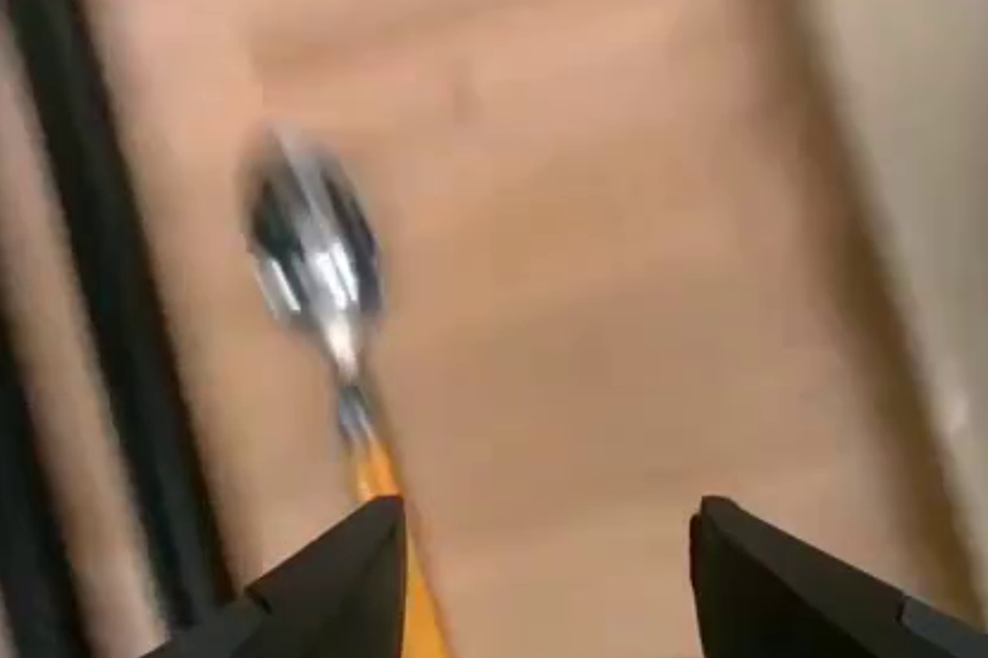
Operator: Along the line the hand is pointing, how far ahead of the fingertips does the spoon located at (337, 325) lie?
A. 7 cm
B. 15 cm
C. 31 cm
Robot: B
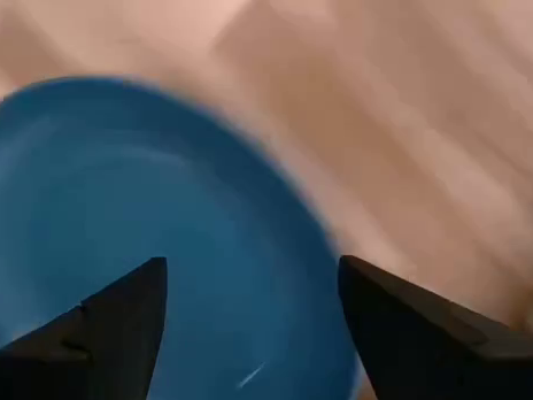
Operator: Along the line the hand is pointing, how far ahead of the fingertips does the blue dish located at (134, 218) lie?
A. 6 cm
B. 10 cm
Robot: B
